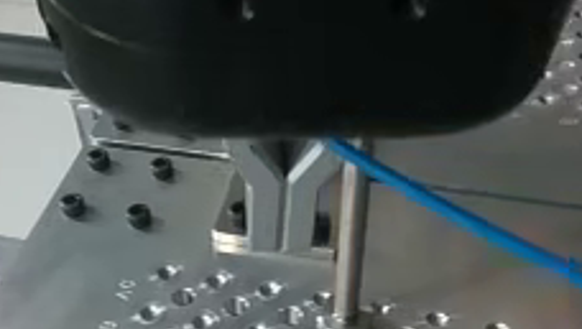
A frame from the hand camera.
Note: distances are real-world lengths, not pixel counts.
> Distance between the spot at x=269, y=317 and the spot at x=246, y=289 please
15 mm.
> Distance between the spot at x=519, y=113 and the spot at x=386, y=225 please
98 mm.
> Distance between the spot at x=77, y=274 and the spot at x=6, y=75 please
222 mm.
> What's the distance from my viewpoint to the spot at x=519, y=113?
366 mm.
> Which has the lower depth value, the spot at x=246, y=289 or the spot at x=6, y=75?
The spot at x=246, y=289.
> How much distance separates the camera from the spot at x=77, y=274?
291 mm.
